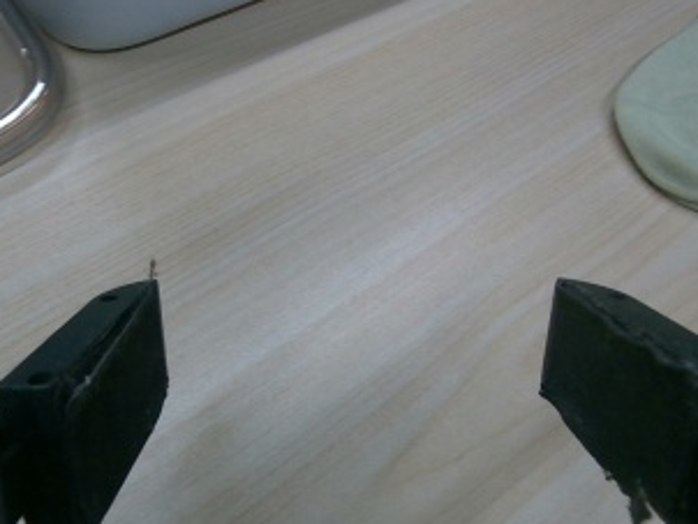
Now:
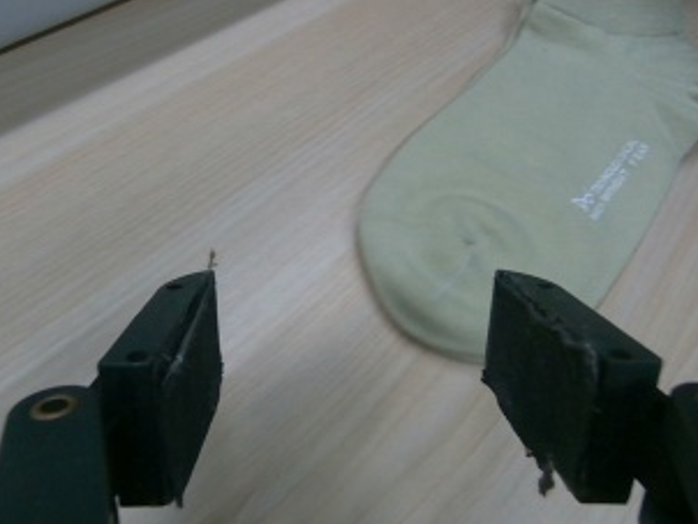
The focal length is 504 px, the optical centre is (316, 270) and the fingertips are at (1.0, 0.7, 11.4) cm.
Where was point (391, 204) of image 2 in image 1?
[643, 95]
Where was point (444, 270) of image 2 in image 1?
[696, 143]
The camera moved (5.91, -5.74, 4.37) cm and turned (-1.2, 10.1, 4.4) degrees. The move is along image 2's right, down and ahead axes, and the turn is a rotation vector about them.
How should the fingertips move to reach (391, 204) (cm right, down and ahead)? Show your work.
In image 1: (643, 95)
Lens distortion: small
Without the rotation = (643, 95) rotated by (1.2, -10.1, -4.4) degrees = (518, 80)
Disparity in x = 518 - 391 = 127 px
Pixels from centre = 518 - 316 = 202 px
Depth = (focal length * move right - pixels from centre * move ahead) / disparity = (504 * 5.91 - 202 * 4.37) / 127 = (2978.64 - 882.74) / 127 = 2095.9 / 127 = 16.5 cm
Right of the camera = (x - centre x) * depth / focal length = (391 - 316) * 16.5 / 504 = 2.5 cm
Down from the camera = (y - centre y) * depth / focal length = (204 - 270) * 16.5 / 504 = -2.2 cm
From the fingertips = (right, down, depth) - fingertips = (2.5, -2.2, 16.5) - (1.0, 0.7, 11.4) = (1.5, -2.9, 5.1) cm
Would the fingertips close on that exact spot? no
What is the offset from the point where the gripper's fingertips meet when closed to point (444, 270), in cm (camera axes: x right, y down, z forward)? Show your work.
In image 1: (696, 143)
Lens distortion: small
Without the rotation = (696, 143) rotated by (1.2, -10.1, -4.4) degrees = (564, 123)
Disparity in y = 123 - 270 = -147 px
Pixels from centre = 123 - 270 = -147 px
Depth = (focal length * move down - pixels from centre * move ahead) / disparity = (504 * (-5.74) - (-147) * 4.37) / (-147) = (-2892.96 - (-642.39)) / (-147) = -2250.57 / (-147) = 15.3 cm
Right of the camera = (x - centre x) * depth / focal length = (444 - 316) * 15.3 / 504 = 3.9 cm
Down from the camera = (y - centre y) * depth / focal length = (270 - 270) * 15.3 / 504 = 0.0 cm
From the fingertips = (right, down, depth) - fingertips = (3.9, 0.0, 15.3) - (1.0, 0.7, 11.4) = (2.9, -0.7, 3.9) cm
Would the fingertips close on that exact spot? no
